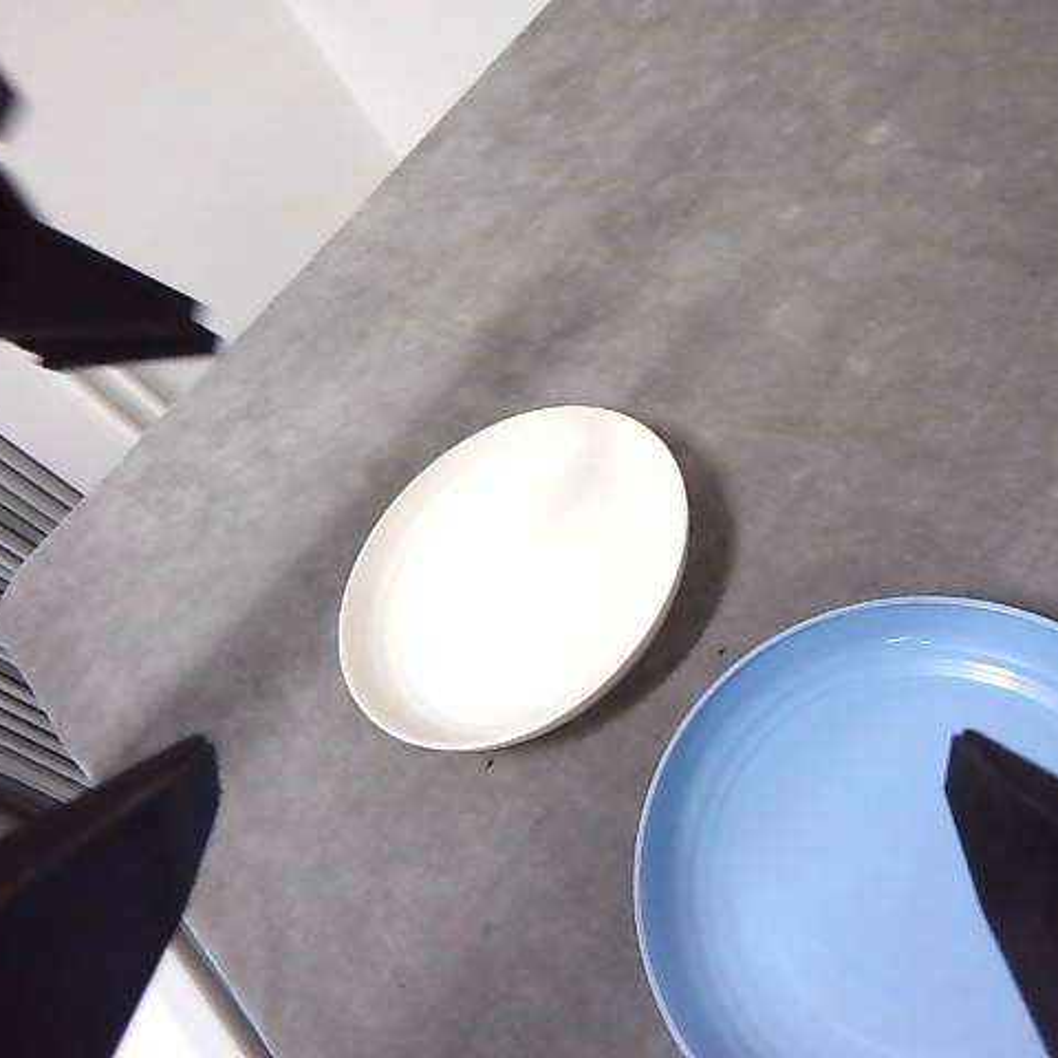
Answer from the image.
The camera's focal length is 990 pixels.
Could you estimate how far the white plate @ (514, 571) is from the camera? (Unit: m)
0.522 meters.
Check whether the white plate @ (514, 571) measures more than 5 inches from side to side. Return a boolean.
True
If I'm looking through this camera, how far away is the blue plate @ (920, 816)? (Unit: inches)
14.2 inches.
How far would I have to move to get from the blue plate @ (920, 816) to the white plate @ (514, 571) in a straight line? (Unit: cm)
23.9 centimeters.
